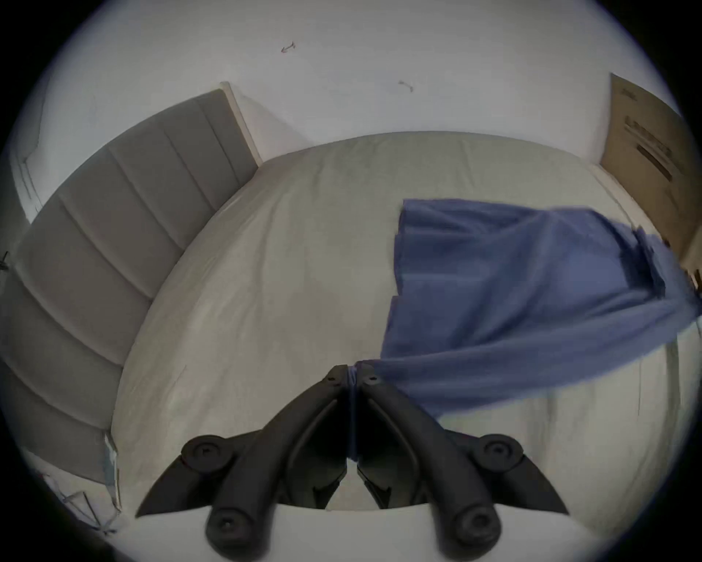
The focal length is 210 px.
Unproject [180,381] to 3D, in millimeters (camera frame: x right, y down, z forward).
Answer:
(-220, 128, 188)

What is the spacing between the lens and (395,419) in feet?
0.21

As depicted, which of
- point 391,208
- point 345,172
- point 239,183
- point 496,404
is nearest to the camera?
point 496,404

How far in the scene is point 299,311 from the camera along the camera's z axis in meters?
0.21

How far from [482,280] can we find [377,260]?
0.384 ft

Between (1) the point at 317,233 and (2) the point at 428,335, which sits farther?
(1) the point at 317,233

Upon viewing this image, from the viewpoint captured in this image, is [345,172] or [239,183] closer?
[345,172]

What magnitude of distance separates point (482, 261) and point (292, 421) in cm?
22.8

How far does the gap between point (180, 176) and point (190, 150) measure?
88 millimetres

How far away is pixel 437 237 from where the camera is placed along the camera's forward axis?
226 mm

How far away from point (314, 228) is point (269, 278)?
0.10 meters

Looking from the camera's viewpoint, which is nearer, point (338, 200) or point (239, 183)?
point (338, 200)

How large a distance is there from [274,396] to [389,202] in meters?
0.29

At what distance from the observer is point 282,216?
34.8 centimetres

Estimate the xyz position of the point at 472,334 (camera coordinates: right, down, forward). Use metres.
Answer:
(0.106, 0.046, 0.159)

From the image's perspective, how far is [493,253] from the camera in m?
0.20

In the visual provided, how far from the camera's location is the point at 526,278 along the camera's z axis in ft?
0.59

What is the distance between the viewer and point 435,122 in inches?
20.42

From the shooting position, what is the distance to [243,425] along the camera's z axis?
0.15 m

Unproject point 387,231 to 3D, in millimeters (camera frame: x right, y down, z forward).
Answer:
(46, -65, 261)

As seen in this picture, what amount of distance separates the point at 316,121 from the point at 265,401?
31.02 inches

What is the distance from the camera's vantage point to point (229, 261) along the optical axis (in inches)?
12.05

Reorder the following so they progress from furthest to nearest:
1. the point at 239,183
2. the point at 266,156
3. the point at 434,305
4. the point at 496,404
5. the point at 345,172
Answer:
the point at 266,156 > the point at 239,183 > the point at 345,172 > the point at 434,305 > the point at 496,404
